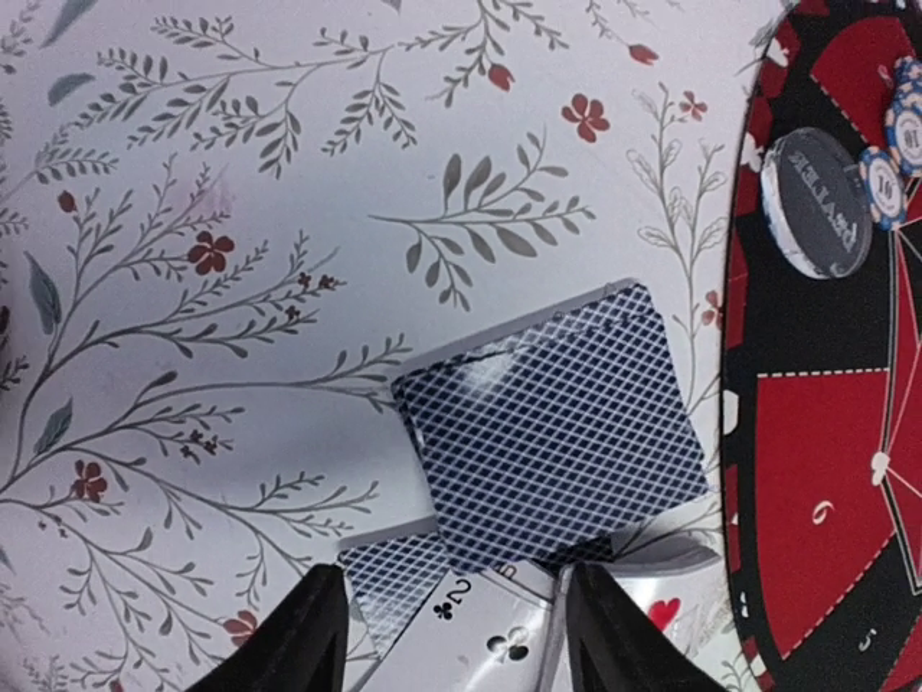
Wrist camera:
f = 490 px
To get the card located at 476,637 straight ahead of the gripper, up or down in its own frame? Down.
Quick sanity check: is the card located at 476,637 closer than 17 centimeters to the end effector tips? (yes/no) Yes.
